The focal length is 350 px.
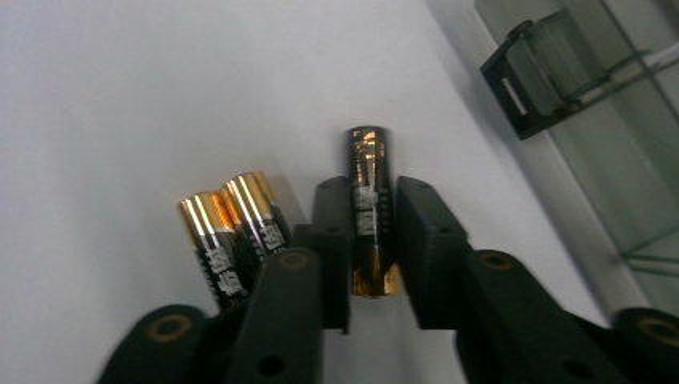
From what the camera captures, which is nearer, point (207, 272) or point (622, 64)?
point (622, 64)

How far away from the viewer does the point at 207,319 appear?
61mm

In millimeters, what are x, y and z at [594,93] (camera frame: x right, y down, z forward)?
(60, -23, 81)

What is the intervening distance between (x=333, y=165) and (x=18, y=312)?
11.5cm

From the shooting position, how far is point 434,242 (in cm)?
7.2

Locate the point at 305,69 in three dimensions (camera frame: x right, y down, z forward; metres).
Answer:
(-0.012, -0.042, 0.119)

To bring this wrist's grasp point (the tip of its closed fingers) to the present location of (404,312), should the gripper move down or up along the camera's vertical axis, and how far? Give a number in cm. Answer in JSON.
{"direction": "down", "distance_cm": 3.2}

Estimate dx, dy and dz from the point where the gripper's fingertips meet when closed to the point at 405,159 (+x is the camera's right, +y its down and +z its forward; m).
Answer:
(0.013, -0.017, 0.002)

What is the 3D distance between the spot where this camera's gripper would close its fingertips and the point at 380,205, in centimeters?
2.3

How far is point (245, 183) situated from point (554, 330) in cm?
8.3

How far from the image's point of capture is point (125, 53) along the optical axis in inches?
4.84

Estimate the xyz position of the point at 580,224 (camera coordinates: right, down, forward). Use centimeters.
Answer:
(7.6, 1.1, 10.9)

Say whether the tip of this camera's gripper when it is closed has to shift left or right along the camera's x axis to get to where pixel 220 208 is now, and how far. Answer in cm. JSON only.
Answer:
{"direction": "left", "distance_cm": 4.5}

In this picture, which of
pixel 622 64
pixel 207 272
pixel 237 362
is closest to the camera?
pixel 237 362

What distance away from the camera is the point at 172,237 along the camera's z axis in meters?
0.115

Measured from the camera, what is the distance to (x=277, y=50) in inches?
4.75

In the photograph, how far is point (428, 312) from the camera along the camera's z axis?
76 mm

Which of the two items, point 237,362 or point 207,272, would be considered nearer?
point 237,362

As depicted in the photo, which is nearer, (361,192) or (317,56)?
(361,192)

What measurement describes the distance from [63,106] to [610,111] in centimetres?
18.5

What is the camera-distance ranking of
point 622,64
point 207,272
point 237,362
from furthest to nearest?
point 207,272
point 622,64
point 237,362

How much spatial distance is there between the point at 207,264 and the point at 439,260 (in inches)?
2.58

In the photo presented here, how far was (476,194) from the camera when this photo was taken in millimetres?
112

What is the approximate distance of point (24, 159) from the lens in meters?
0.120

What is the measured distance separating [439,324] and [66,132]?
0.444 feet

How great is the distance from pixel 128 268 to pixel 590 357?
4.89 inches

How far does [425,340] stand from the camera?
0.108 meters
